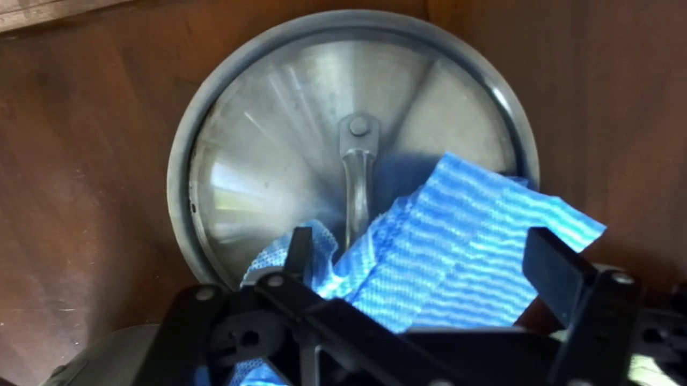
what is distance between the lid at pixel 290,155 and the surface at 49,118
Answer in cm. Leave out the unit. 12.3
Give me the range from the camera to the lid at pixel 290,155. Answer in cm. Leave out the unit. 20.3
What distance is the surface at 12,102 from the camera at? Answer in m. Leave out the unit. 0.196
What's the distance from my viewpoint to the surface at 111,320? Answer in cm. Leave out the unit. 24.6
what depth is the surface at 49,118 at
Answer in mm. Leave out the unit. 199
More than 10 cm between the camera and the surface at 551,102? Yes
